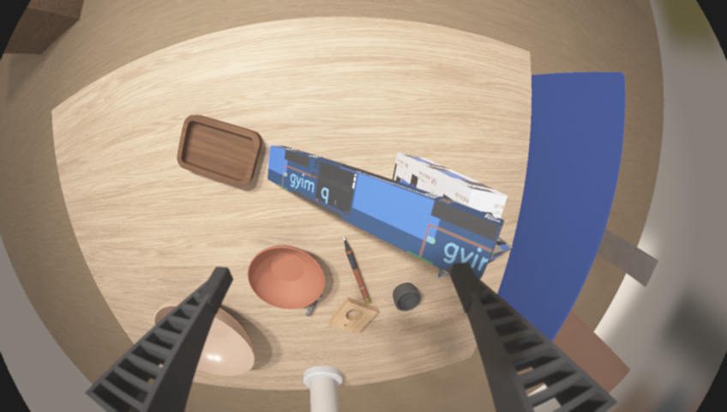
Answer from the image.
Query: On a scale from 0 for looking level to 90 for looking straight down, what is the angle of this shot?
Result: 68°.
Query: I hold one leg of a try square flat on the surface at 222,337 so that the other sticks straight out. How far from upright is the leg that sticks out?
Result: 6°.
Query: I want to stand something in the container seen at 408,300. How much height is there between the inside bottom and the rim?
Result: 2.0 cm.
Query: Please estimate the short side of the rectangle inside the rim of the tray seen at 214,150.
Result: 5.7 cm.
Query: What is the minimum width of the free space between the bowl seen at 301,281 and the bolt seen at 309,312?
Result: 2.1 cm.
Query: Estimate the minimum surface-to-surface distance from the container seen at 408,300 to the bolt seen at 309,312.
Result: 11.7 cm.
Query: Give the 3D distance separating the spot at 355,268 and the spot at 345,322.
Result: 11.5 cm.
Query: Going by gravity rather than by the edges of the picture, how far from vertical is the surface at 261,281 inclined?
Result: 45°.
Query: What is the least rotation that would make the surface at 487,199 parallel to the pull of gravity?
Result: 90°.
